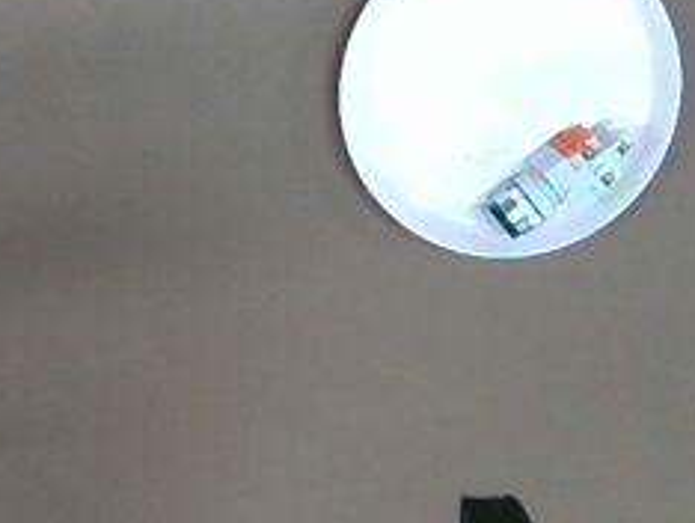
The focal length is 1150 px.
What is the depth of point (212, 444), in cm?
67.4
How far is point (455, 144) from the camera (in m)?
0.635
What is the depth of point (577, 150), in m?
0.622
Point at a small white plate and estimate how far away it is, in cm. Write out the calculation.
Pixel: (518, 31)
Opposite edges: (340, 89), (681, 89)
Size in pixels = 681 - 340 = 341 px
Actual size ~ 18.5 cm
Depth = focal length * actual size / size in pixels = 1150 * 18.5 / 341 = 62.4 cm
